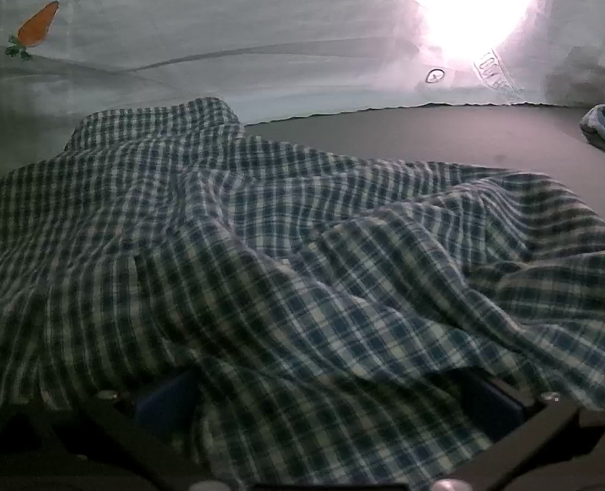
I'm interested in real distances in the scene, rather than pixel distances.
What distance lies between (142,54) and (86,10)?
75 millimetres

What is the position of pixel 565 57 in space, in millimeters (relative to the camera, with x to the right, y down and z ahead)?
(374, -279, 444)

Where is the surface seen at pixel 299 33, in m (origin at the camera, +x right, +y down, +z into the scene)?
(-0.004, -0.211, 0.361)

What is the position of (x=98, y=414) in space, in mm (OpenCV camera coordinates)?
(-45, 36, 75)

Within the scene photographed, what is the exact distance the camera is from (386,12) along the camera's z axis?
0.37 meters

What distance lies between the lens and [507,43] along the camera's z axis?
0.42 metres

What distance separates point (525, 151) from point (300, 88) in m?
0.23

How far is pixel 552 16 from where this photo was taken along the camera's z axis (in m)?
0.40

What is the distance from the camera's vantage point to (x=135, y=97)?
0.35 m

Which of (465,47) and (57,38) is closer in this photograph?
(57,38)

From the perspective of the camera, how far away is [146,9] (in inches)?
11.97

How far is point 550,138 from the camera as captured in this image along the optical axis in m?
0.37

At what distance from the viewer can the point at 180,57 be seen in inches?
13.54

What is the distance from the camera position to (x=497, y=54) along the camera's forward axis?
0.43 m

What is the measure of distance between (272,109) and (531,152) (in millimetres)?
264

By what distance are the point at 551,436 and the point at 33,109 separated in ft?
1.46

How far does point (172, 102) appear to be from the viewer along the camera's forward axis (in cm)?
36.8

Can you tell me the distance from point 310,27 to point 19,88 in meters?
0.30

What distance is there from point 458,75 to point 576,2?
0.24m

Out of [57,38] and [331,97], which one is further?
[331,97]
